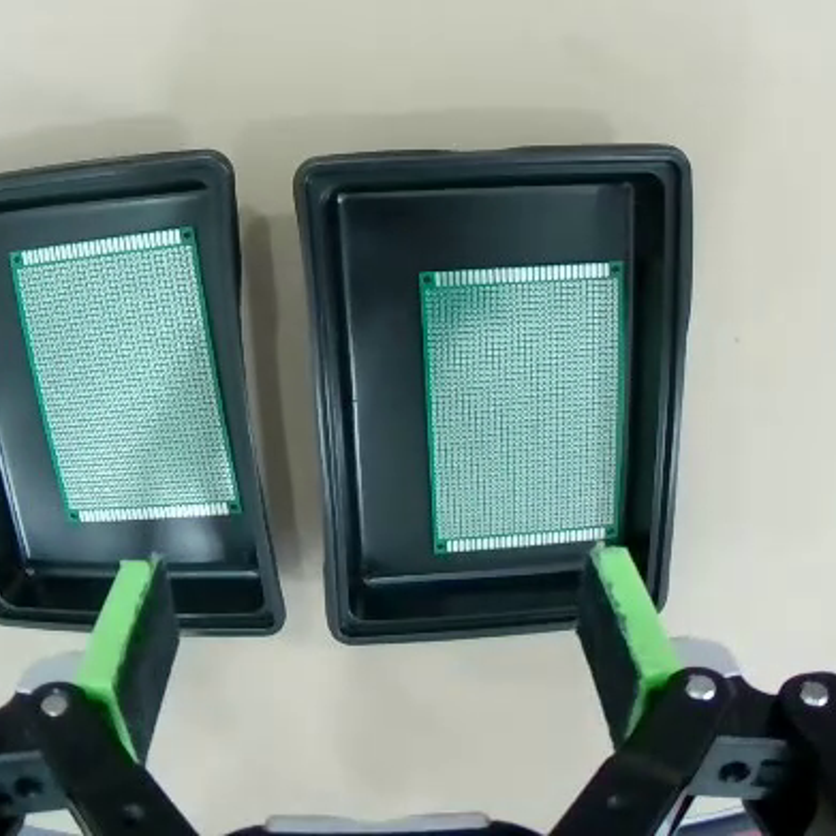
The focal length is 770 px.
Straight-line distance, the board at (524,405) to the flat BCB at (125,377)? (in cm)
16.1 centimetres
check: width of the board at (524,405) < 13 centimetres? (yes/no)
yes
